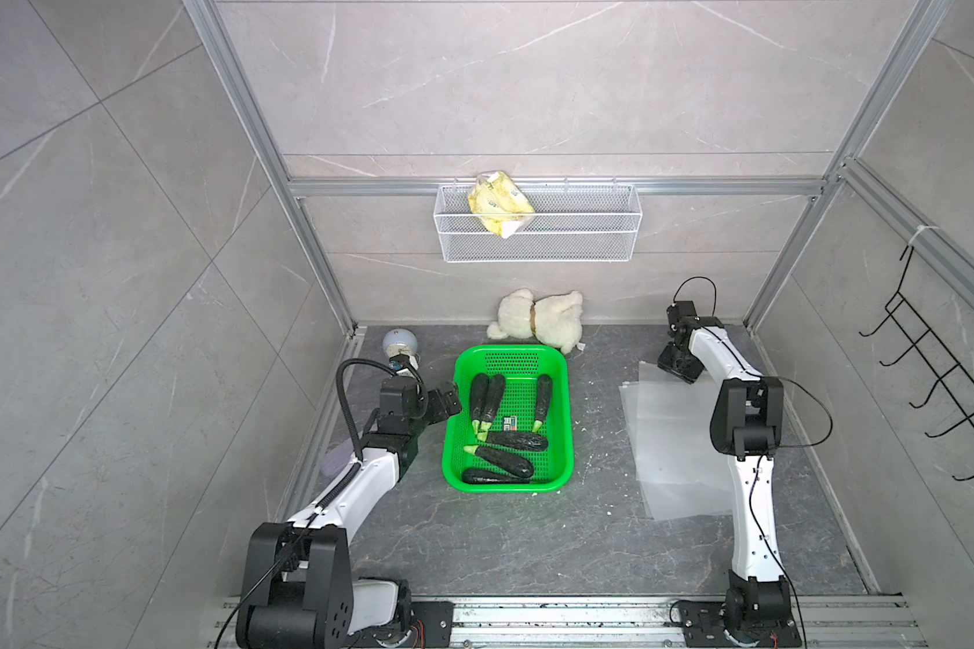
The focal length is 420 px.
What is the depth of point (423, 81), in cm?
79.4
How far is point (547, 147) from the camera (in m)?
0.884
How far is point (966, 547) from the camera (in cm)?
67.1
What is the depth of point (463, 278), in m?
1.159
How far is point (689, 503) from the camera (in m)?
0.889
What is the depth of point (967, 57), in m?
0.663
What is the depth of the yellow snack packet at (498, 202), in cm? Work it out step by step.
Physical span ≈ 12.8 cm
Edges: (476, 180), (520, 224)
Span in pixels = √((520 - 476)² + (224 - 180)²) = 62 px
Depth = focal length · physical span / span in pixels = 420 · 12.8 / 62 = 86.7 cm
